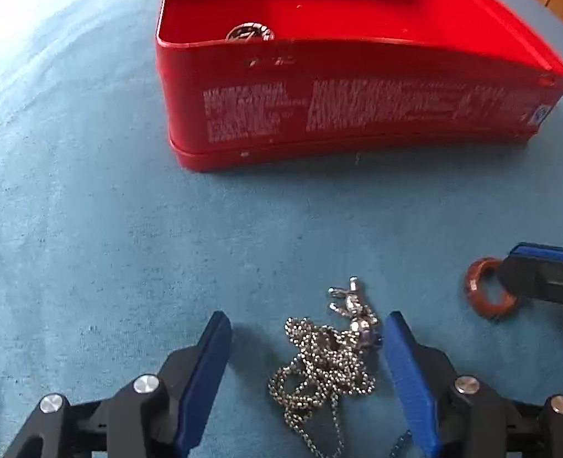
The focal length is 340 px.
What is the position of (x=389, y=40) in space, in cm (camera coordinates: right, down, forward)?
(4.1, -7.4, 11.4)

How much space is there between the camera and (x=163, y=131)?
169mm

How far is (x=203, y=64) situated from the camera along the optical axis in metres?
0.109

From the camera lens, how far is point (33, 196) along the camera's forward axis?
0.145 metres

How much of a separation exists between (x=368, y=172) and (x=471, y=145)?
0.268 ft

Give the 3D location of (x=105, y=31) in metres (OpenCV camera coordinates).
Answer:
(-0.153, -0.168, 0.227)

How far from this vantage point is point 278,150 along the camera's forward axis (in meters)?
0.158

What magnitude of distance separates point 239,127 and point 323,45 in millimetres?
49

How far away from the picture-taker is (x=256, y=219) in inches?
5.82

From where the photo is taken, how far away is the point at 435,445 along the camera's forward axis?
0.190 feet

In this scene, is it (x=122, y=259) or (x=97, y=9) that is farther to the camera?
(x=97, y=9)

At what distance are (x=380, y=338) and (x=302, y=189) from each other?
0.076m

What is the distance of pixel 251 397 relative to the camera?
112 millimetres

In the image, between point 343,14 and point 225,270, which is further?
point 343,14

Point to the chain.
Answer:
(325, 373)

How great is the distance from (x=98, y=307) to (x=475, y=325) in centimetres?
16.2

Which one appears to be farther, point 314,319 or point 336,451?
point 314,319

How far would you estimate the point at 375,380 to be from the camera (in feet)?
0.383
